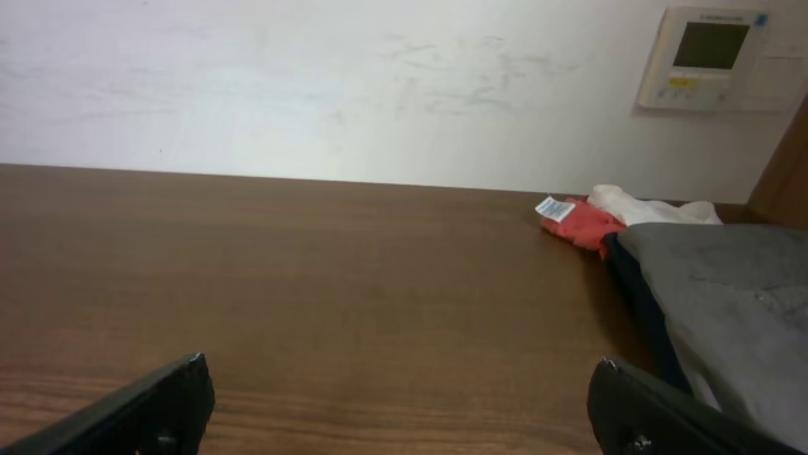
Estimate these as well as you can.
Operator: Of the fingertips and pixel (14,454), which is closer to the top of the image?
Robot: the fingertips
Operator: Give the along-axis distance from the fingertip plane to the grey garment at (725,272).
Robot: 0.246 m
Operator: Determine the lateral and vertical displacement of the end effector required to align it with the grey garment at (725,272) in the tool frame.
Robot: 0.291 m to the right / 0.119 m down
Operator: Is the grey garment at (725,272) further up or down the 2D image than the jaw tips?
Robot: up
